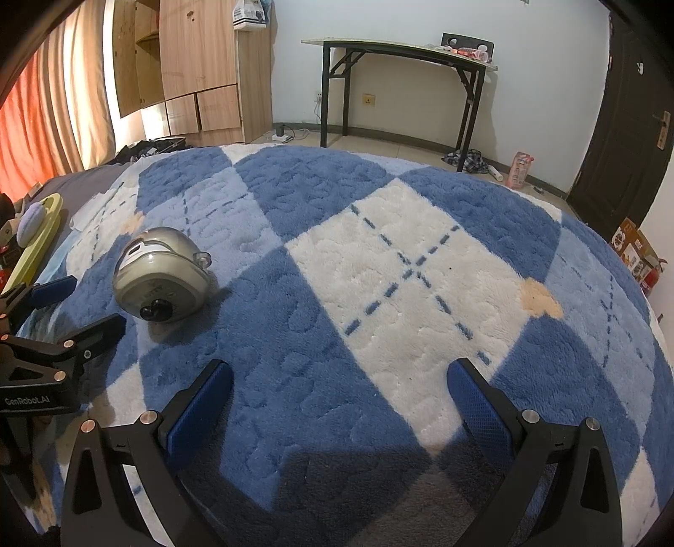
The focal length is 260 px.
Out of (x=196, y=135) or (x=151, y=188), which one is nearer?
(x=151, y=188)

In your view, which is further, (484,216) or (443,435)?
(484,216)

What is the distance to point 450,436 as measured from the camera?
86 mm

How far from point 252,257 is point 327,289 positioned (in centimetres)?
5.0

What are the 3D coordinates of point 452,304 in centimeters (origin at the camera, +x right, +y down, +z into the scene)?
(5.9, 0.8, 12.2)

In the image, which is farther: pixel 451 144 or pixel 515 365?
pixel 451 144

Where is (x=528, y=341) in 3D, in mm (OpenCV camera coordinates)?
(100, 28, 107)

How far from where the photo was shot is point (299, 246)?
14.9 cm

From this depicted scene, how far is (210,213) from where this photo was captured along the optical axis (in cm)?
17.7

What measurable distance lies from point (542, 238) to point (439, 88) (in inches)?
72.15

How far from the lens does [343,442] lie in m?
0.09

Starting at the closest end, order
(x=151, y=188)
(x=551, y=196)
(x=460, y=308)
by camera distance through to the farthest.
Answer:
1. (x=460, y=308)
2. (x=151, y=188)
3. (x=551, y=196)

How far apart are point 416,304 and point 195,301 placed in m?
0.11

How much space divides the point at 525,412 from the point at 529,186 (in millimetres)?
2058

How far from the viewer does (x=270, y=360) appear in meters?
0.11

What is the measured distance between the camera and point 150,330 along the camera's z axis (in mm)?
118

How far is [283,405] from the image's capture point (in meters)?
0.10

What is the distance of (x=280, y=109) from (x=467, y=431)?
89.45 inches

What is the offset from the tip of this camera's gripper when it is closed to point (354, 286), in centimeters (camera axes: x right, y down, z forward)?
(0.8, -3.7, 0.1)

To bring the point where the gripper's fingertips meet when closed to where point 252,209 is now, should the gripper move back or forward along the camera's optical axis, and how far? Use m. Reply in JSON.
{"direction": "forward", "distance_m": 0.046}

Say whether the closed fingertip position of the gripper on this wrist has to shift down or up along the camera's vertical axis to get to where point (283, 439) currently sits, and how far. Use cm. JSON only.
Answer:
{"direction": "down", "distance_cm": 2.2}

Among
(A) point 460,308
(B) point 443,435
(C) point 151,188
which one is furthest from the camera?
(C) point 151,188

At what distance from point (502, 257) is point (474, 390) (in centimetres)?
9.9

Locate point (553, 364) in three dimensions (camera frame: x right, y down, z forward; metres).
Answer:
(0.113, 0.040, 0.097)

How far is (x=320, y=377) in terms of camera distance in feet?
0.34

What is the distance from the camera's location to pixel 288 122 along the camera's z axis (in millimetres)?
1805

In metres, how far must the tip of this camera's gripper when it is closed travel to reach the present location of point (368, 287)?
0.04
